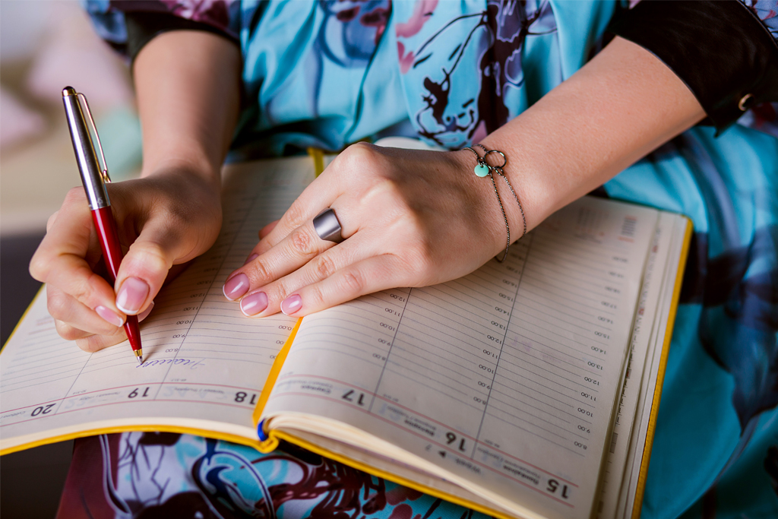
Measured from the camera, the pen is 0.241 meters away.
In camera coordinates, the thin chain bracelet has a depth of 0.293 meters.
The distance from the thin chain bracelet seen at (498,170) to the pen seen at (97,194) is 0.195 meters.
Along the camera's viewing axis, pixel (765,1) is 0.291 meters out.
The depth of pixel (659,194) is 0.354 meters.
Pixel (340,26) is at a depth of 0.357 meters.
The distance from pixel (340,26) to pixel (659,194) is 0.235 meters.
